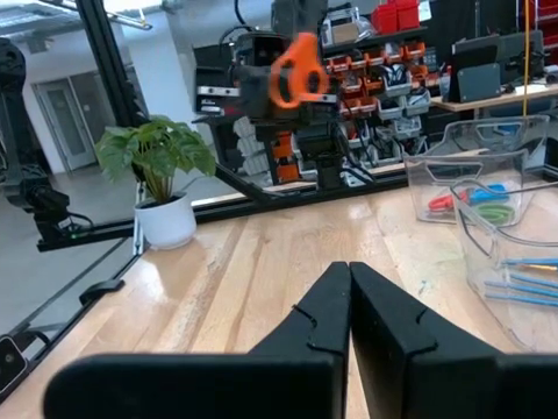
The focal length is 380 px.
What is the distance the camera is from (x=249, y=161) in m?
3.168

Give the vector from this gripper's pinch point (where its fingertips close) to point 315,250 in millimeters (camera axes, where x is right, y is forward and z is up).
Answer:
(36, 454, -43)

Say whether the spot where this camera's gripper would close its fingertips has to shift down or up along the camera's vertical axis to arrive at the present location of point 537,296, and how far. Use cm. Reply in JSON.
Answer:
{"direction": "down", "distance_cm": 6.5}

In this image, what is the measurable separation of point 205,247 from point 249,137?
2509mm

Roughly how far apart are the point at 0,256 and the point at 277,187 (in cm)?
424.4

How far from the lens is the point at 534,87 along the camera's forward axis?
212.7 centimetres

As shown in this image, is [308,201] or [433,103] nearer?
[308,201]

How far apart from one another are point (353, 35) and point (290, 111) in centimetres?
203.6

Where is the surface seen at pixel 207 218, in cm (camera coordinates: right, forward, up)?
(-14.8, 80.4, -1.8)

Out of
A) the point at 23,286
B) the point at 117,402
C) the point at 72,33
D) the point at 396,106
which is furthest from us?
the point at 72,33

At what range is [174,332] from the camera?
1.450 ft

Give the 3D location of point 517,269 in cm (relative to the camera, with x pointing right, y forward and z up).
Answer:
(26.4, 39.3, -6.6)

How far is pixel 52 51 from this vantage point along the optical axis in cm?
493.3

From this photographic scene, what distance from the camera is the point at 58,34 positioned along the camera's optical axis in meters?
4.879

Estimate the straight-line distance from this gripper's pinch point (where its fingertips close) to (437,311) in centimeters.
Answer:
30.5

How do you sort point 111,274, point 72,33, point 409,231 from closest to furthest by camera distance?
point 409,231 < point 111,274 < point 72,33

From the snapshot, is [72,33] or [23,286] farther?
[72,33]

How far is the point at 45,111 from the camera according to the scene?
17.009ft

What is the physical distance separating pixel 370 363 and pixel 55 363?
468 millimetres

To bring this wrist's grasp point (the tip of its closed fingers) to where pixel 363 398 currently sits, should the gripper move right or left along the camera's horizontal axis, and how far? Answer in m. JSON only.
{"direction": "right", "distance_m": 0.047}

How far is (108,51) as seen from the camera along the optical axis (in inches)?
28.25

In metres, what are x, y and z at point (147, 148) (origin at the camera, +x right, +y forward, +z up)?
(-0.219, 0.650, 0.102)

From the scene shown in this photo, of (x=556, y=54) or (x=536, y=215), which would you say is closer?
(x=536, y=215)

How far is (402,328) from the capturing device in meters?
0.065

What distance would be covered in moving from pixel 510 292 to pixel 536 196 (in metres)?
0.291

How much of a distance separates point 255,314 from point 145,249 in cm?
37.1

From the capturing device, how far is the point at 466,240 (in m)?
0.381
